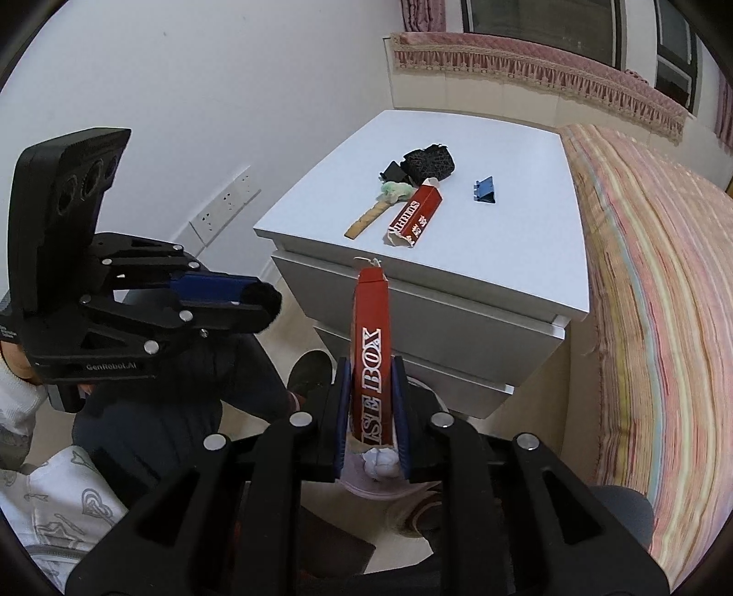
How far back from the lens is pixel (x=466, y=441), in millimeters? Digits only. 68
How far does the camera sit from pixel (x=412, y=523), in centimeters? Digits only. 37.1
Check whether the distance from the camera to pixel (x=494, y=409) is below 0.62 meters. Yes
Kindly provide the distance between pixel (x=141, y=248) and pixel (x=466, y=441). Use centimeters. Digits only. 21.2
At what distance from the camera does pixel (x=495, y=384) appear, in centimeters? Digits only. 35.4
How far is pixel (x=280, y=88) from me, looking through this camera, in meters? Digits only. 0.675
